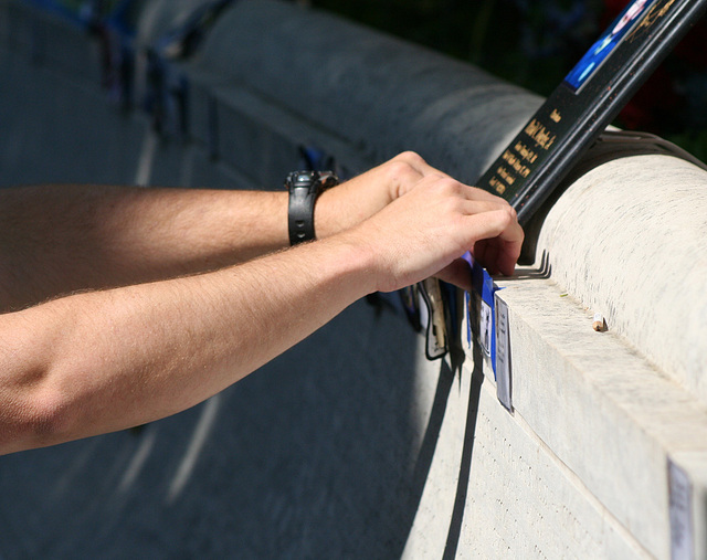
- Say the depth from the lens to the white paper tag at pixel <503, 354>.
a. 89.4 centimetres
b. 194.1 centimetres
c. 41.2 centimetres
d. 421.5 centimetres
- a.
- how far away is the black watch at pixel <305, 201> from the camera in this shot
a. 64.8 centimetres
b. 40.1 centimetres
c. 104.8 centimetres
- c.
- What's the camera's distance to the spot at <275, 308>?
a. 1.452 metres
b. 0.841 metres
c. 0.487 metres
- b.
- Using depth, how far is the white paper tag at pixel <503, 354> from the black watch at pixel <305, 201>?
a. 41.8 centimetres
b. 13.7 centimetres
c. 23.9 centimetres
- c.
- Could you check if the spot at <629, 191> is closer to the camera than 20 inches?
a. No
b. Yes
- a.
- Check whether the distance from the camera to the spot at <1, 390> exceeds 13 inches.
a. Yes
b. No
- a.
